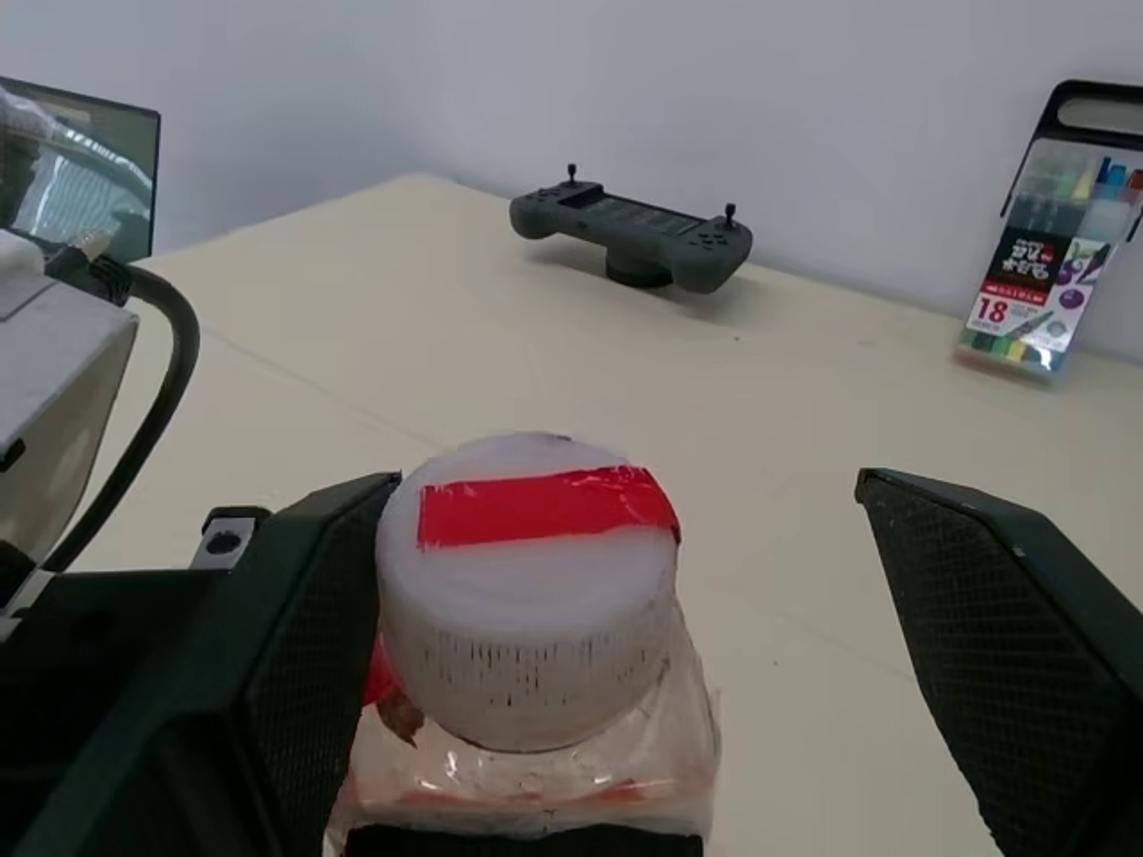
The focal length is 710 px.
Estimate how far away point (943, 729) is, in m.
0.08
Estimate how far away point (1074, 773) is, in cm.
6.1
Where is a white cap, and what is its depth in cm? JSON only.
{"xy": [525, 641], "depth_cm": 7.6}
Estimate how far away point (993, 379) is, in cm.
50.6
